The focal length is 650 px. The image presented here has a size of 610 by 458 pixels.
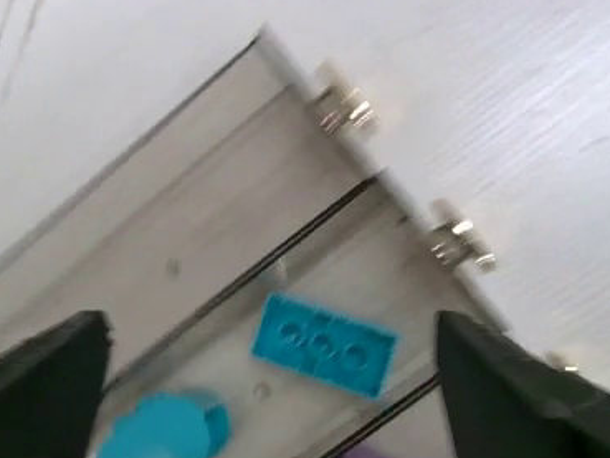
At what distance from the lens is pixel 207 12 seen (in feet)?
1.151

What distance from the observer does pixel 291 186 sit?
1.092ft

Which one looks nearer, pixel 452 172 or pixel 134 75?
pixel 452 172

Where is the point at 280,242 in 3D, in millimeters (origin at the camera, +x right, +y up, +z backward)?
(-13, -7, -331)

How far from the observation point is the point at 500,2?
0.320 meters

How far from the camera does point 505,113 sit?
12.40 inches

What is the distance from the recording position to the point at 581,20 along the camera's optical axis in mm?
312

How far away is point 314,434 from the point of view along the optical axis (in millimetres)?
318

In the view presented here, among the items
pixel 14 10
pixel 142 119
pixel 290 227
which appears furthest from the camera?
pixel 14 10

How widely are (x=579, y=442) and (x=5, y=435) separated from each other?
0.271 feet

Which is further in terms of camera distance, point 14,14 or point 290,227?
point 14,14

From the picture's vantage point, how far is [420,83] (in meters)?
0.324

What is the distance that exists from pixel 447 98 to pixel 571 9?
7.1cm

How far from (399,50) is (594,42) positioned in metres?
0.091

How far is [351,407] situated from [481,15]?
0.665 ft

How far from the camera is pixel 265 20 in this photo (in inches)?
13.54

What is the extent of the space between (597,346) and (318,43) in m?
0.200

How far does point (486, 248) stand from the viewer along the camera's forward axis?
31.1 centimetres

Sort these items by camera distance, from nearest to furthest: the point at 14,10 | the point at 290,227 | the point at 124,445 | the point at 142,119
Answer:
the point at 124,445, the point at 290,227, the point at 142,119, the point at 14,10

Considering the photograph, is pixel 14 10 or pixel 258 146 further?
pixel 14 10

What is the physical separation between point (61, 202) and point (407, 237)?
191 mm

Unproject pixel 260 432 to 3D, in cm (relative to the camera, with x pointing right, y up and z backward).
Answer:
(-2.3, -10.3, -32.4)

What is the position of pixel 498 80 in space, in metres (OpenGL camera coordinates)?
(0.093, 0.072, -0.317)
